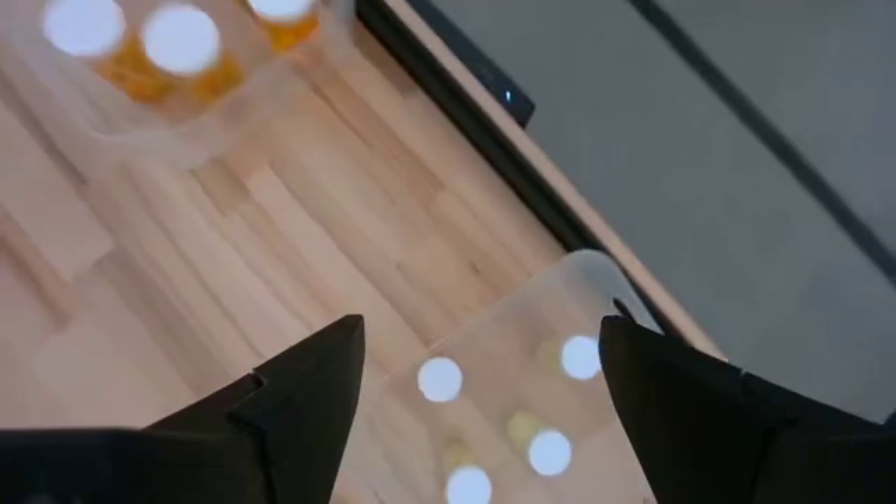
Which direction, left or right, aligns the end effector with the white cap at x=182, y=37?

left

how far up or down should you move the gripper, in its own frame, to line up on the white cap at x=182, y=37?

8.4 cm up

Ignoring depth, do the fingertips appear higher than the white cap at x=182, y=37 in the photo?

no

